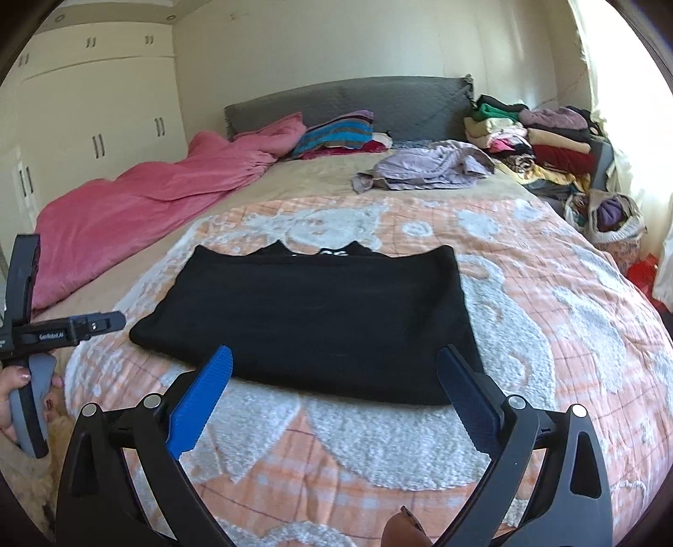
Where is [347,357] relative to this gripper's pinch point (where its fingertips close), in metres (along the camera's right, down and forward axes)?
(0.011, 0.038, 0.097)

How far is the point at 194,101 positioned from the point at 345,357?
314.3 centimetres

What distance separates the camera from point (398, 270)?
0.33 m

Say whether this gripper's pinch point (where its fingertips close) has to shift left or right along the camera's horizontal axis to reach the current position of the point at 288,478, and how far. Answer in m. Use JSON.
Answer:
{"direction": "left", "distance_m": 0.036}

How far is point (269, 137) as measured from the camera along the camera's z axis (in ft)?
5.03

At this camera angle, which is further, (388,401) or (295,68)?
(295,68)

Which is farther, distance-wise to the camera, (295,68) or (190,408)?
(295,68)

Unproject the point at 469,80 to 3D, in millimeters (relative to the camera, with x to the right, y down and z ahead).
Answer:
(1060, -1536, 1391)

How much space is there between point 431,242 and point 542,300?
221mm

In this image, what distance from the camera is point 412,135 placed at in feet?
5.65

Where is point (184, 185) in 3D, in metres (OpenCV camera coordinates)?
(-0.568, -0.342, 0.814)

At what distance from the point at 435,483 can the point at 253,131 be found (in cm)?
249.2

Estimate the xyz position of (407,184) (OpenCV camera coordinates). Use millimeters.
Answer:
(226, -282, 743)

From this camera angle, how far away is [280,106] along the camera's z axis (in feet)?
6.15

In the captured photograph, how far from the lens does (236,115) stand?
6.452ft

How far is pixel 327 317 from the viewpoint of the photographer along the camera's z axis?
0.900 feet

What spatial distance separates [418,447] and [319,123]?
2188mm

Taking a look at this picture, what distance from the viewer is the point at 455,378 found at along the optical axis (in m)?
0.09

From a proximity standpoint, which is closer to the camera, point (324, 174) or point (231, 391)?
point (231, 391)

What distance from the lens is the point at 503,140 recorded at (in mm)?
1178

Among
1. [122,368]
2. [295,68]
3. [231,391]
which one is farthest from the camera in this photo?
[295,68]

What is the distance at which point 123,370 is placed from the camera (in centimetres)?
23.8

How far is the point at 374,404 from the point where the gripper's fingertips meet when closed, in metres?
0.10

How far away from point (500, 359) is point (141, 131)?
2978 millimetres

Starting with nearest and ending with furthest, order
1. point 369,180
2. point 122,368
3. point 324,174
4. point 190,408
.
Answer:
1. point 190,408
2. point 122,368
3. point 369,180
4. point 324,174

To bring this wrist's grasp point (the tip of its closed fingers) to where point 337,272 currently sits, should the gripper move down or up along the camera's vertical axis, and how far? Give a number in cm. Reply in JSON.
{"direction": "up", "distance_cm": 4.1}

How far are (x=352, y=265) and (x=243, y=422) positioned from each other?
0.812 ft
